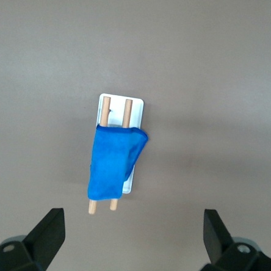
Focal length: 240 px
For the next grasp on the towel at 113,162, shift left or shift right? left
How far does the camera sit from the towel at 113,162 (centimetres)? 47.7
